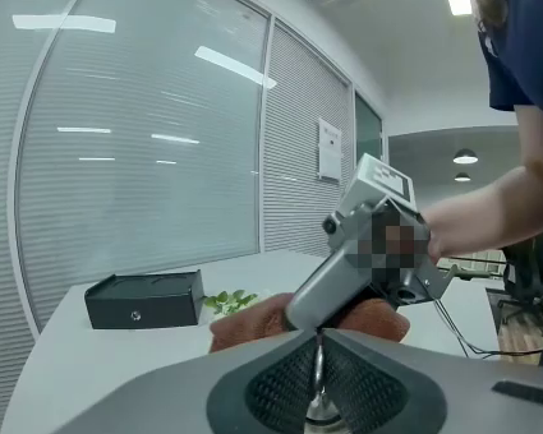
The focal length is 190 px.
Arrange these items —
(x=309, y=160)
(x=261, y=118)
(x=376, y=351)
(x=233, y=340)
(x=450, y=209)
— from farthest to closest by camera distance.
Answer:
1. (x=309, y=160)
2. (x=261, y=118)
3. (x=450, y=209)
4. (x=233, y=340)
5. (x=376, y=351)

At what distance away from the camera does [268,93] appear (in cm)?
112.6

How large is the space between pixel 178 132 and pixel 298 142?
75.8 cm

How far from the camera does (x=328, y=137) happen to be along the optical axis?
1468mm

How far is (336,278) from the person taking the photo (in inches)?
4.42

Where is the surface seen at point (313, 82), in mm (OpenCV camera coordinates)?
(286, -1092, 1379)

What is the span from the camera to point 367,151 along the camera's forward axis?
6.597ft

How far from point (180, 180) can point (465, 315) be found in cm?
107.2

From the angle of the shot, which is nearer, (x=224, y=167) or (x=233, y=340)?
(x=233, y=340)

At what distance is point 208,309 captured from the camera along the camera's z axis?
16.69 inches

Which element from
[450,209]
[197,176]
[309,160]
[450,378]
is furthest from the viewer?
[309,160]

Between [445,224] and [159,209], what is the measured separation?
0.921 metres

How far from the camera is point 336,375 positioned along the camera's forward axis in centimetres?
7.4

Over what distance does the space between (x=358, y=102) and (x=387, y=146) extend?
844 mm

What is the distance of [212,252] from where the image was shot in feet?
3.081

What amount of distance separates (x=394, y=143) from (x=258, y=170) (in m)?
2.525

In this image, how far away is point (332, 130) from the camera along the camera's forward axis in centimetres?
149.8

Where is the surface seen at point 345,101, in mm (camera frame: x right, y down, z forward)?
(669, -1158, 1667)

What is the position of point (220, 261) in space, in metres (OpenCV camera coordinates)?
(-0.247, 0.205, 0.917)

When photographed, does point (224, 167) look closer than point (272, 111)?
Yes

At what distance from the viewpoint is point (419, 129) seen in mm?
1978

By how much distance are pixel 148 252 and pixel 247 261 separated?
425mm

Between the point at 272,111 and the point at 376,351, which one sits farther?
the point at 272,111
